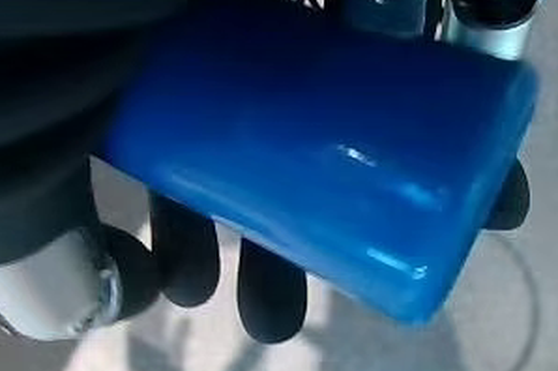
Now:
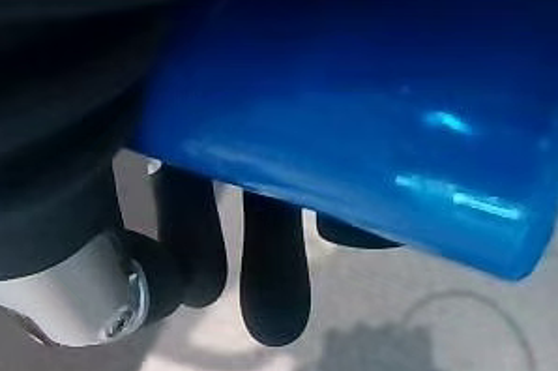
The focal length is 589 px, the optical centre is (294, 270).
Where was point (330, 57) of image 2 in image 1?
moved
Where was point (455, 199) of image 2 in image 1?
moved
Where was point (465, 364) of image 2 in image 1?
[469, 286]
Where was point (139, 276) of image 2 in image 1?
on the gripper
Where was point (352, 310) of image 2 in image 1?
hidden
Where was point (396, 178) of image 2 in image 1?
moved
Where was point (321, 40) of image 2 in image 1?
moved
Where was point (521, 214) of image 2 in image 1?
moved
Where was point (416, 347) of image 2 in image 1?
hidden
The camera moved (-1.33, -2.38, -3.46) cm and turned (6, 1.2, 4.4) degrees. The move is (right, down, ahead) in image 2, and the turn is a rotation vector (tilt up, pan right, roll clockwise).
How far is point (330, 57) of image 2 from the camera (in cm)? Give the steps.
Same point in image 1: it moved, so can't triangulate
Estimated depth: about 7.3 cm
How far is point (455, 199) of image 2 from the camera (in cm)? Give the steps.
Same point in image 1: it moved, so can't triangulate
Estimated depth: about 6.9 cm
